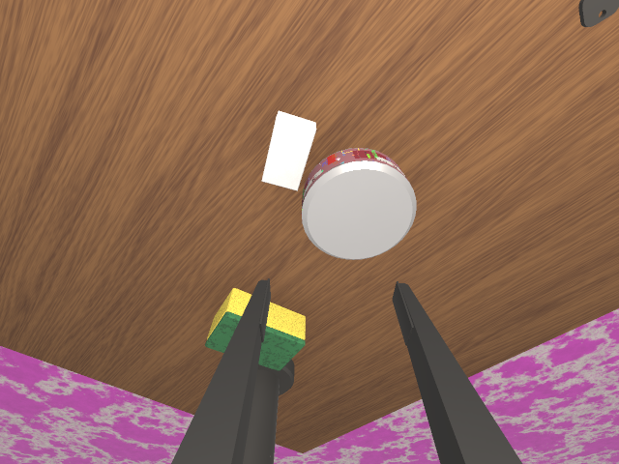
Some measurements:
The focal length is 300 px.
(1) Depth estimate for the sponge at <278, 332>, please.
Solution: 29.1 cm.
(2) Along the viewing direction, how far away is the point at <193, 99>?
Solution: 20.3 cm.
(3) how far between the can at <357, 204> and the point at <119, 198>
Solution: 19.6 cm.
(4) What distance is the can at <357, 204> from the camera at?
Solution: 21.0 cm.
(5) Verify: the point at <598, 321> has smaller depth from the camera than the block at <288, 150>. Yes or no?
Solution: No.
(6) I need the actual distance from the sponge at <278, 332> to the point at <600, 183>, not the on-screen one.
Solution: 30.5 cm.
(7) Which one's nearer, the point at <591, 373> or the point at <524, 126>?
Solution: The point at <524, 126>.
